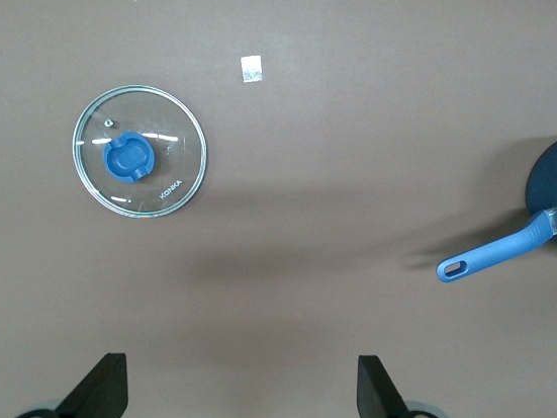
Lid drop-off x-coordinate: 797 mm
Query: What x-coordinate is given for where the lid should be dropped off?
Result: The lid's drop-off x-coordinate is 797 mm.
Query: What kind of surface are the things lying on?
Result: A plain, smooth grey-beige surface
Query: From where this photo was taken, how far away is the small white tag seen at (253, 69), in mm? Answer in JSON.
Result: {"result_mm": 497}
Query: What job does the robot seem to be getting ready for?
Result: Possibly putting a lid on cookware
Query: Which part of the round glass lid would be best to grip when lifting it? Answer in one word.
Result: Knob
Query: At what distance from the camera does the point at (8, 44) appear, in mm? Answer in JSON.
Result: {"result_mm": 471}
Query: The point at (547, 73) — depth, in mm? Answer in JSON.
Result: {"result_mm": 522}
